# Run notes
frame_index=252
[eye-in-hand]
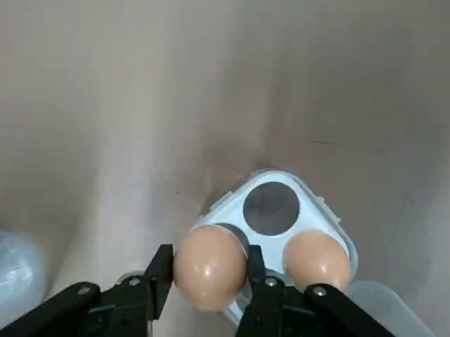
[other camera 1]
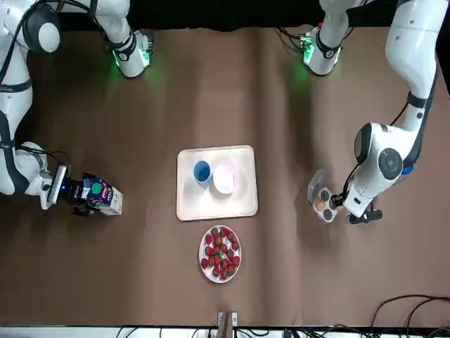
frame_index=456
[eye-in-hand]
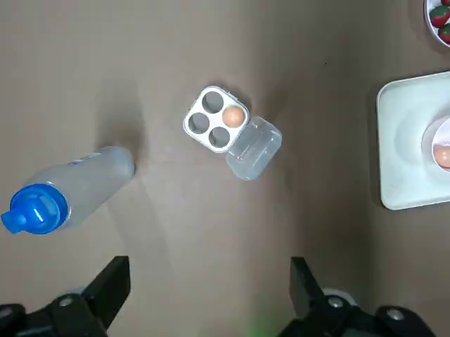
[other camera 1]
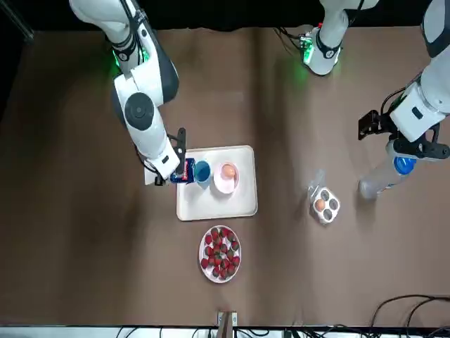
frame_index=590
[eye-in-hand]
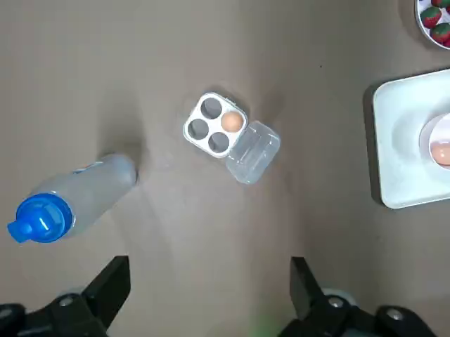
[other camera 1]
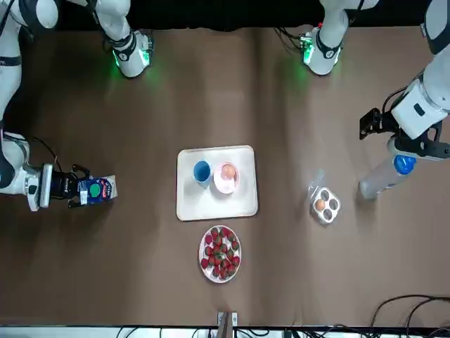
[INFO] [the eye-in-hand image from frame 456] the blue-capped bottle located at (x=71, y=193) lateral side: left
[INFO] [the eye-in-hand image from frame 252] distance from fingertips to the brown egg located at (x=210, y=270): 2.6 centimetres
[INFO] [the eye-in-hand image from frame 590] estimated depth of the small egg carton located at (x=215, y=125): 51.8 centimetres
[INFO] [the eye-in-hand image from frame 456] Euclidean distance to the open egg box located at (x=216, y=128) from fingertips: 39.2 centimetres
